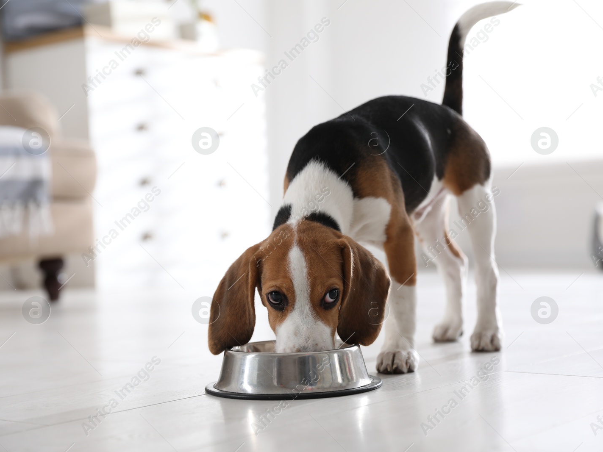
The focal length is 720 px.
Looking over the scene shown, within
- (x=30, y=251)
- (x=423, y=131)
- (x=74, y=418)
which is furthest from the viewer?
(x=30, y=251)

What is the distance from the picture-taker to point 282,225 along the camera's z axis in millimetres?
1932

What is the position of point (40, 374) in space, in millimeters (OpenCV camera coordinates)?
(-848, 483, 2337)

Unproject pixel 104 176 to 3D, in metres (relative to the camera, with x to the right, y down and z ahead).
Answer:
(-1.60, -0.40, 5.83)

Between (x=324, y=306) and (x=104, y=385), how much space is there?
755 mm

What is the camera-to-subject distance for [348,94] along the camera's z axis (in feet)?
23.8

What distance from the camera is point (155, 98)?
619 centimetres

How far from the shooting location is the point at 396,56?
553 centimetres

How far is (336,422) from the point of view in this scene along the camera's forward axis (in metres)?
1.48

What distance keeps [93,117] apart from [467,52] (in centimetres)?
315

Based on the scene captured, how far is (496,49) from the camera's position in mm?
6327

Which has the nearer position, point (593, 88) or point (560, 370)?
point (560, 370)

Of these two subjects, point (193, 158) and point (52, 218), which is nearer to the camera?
point (52, 218)

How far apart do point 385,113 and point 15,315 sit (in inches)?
113

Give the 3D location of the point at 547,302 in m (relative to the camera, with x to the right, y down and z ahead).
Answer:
(1.35, 0.42, 3.99)

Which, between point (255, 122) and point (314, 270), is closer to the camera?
point (314, 270)

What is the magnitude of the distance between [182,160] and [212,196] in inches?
17.5

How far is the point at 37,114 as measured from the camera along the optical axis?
16.0 feet

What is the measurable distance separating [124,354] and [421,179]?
1.27 metres

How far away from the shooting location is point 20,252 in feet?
14.4

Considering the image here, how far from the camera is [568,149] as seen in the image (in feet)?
21.7

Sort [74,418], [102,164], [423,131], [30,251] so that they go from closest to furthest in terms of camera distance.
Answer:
[74,418] → [423,131] → [30,251] → [102,164]

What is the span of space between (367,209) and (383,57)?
3.95 m
